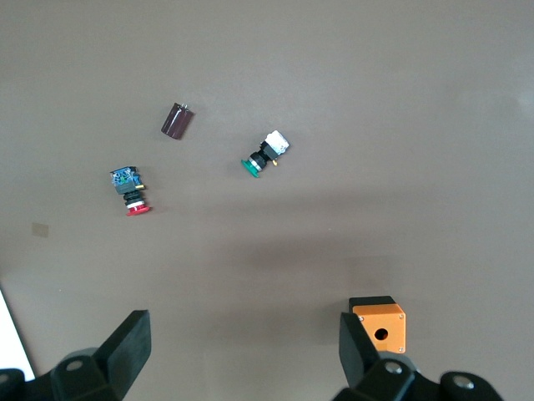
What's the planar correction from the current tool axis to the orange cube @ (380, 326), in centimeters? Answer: 19.4 right; 18.2 down
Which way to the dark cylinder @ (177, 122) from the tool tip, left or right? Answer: left
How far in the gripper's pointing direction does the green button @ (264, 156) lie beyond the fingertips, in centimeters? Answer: 36.8
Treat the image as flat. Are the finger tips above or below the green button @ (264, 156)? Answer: Below.
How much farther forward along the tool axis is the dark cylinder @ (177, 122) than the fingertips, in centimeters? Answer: 36.9
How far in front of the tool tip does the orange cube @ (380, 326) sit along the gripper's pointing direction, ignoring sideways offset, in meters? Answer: 0.336
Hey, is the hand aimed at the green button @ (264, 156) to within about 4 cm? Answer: Nope.
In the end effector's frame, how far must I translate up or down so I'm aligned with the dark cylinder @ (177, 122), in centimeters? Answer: 14.4 up
